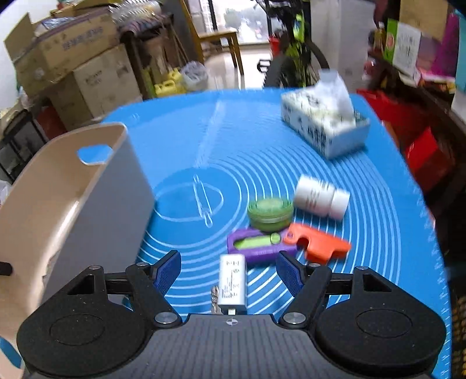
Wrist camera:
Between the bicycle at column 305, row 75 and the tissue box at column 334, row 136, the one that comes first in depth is the tissue box.
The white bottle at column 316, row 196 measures thirty-seven millimetres across.
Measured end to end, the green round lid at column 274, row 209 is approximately forty-eight millimetres.
